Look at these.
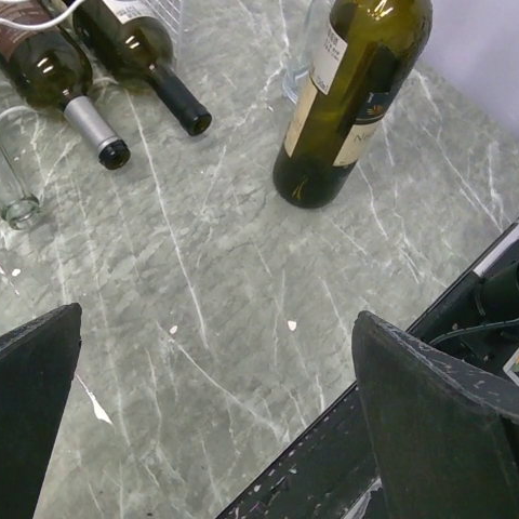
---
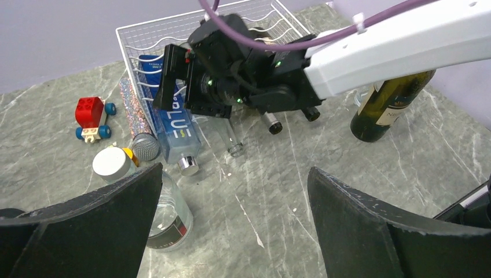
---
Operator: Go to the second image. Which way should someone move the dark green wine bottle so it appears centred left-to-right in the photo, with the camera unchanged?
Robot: left
